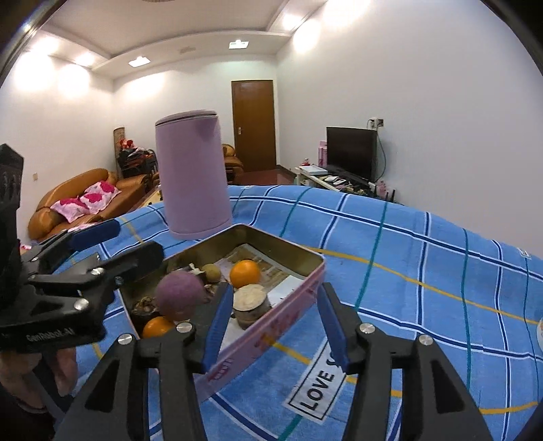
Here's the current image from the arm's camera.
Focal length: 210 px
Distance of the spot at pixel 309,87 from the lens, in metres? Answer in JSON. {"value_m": 2.41}
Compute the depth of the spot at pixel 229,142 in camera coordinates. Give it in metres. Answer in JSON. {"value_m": 3.96}
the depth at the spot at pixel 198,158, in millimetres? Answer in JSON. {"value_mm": 313}
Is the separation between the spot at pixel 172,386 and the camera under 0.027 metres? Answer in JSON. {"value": false}
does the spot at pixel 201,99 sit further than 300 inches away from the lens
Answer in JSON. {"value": false}
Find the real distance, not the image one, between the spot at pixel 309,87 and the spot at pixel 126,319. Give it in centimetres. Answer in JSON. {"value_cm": 319}
